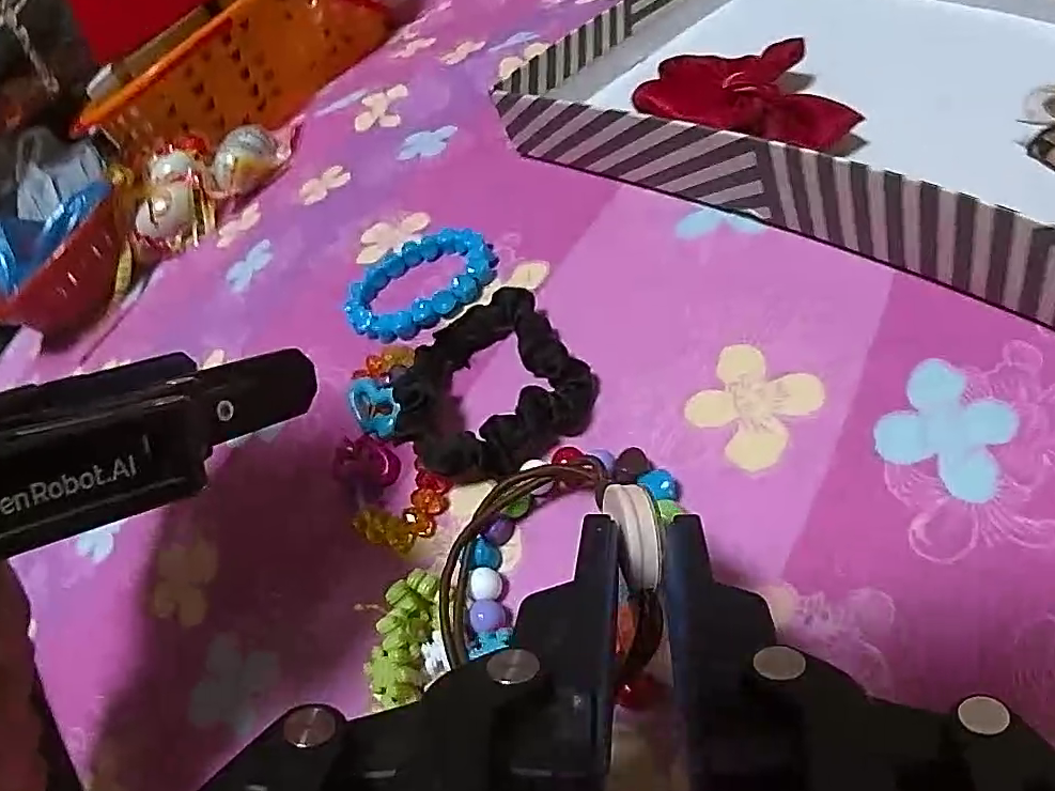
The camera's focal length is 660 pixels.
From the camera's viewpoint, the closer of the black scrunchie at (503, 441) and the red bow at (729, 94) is the black scrunchie.
